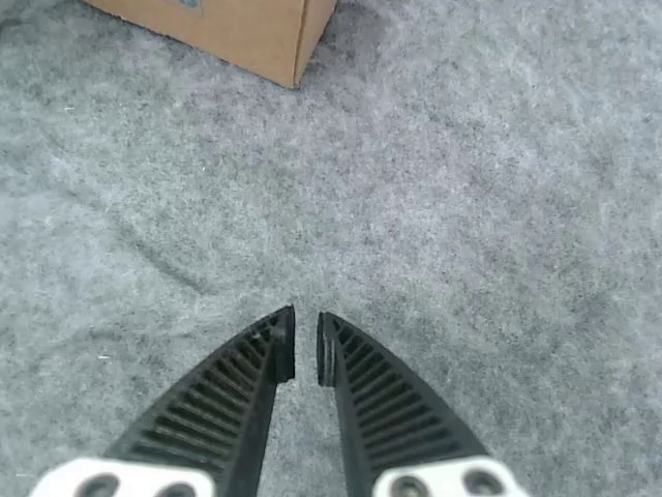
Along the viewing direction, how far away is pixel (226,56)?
roughly 16.8 cm
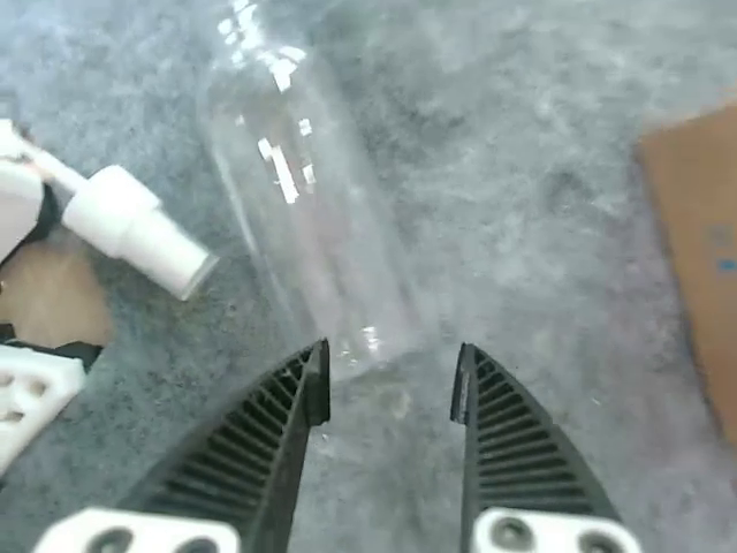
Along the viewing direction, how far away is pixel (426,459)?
roughly 17.6 cm
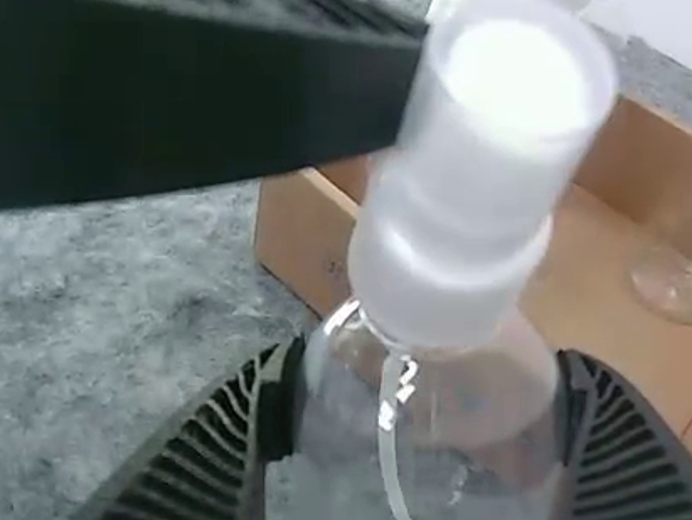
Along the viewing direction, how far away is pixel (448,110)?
roughly 7.6 cm
